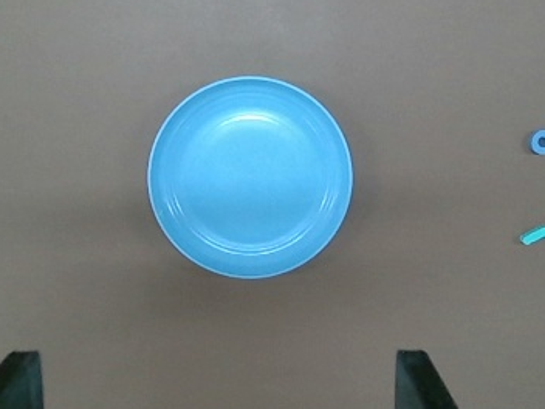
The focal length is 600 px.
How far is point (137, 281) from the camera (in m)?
0.613
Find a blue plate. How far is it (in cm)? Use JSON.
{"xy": [248, 169], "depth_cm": 59.8}
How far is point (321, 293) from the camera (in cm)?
61.9
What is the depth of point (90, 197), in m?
0.603
